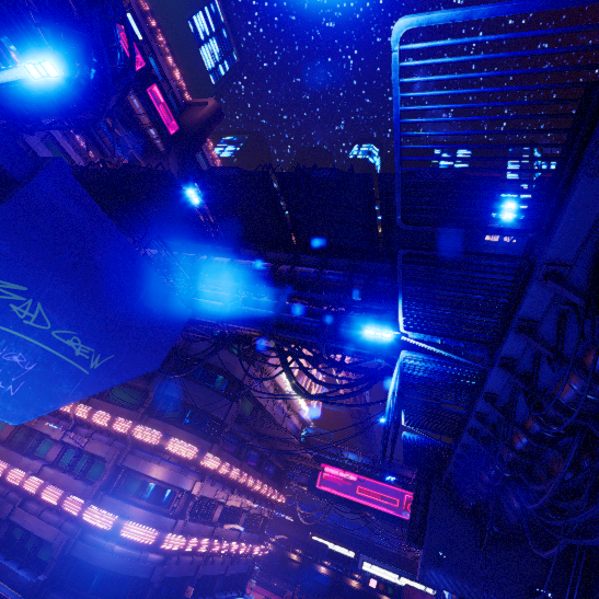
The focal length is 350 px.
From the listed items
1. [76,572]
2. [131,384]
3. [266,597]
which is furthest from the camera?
[266,597]

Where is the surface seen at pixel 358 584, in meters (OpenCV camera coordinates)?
(9.07, 43.21, 50.82)

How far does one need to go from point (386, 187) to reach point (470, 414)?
864 cm

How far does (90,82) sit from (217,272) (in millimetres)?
11024

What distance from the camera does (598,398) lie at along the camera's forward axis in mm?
5898

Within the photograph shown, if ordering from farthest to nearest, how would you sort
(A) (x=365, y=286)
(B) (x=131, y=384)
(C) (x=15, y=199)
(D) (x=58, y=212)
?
(B) (x=131, y=384) → (A) (x=365, y=286) → (D) (x=58, y=212) → (C) (x=15, y=199)

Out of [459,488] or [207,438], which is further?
[207,438]

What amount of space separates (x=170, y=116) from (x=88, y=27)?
121 ft

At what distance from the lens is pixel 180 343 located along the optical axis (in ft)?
83.3

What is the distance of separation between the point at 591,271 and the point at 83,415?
2733 cm

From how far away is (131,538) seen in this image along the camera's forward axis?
62.5 feet

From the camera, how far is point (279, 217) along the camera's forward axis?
16.7 m

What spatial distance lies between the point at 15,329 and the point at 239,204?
10394 millimetres

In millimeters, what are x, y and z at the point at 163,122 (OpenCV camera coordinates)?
(-17909, -23520, 48757)

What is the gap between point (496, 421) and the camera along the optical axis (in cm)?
1035

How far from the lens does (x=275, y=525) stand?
2307 inches

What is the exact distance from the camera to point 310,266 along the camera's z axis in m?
18.2

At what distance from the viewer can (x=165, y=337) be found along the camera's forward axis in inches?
556

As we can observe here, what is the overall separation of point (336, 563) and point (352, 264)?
5700cm

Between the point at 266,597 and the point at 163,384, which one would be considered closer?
the point at 163,384

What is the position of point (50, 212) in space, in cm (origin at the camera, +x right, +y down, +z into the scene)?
(-659, -228, 978)

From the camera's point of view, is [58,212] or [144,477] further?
[144,477]

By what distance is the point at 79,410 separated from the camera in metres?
23.7
